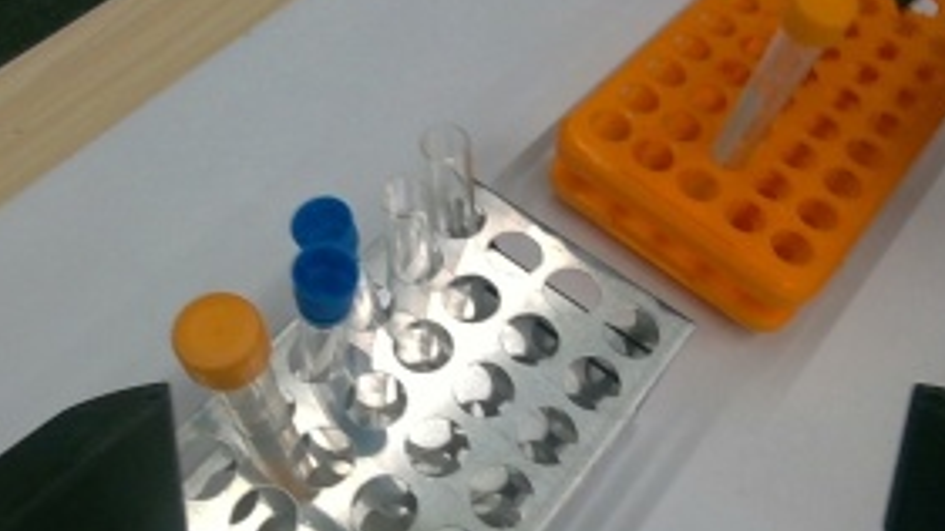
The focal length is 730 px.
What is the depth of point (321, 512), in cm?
20.2
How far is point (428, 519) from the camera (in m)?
0.204
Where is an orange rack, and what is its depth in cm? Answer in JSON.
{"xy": [748, 230], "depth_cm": 30.2}
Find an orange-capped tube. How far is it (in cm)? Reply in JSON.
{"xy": [223, 341], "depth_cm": 16.4}
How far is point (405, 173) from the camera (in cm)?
35.0
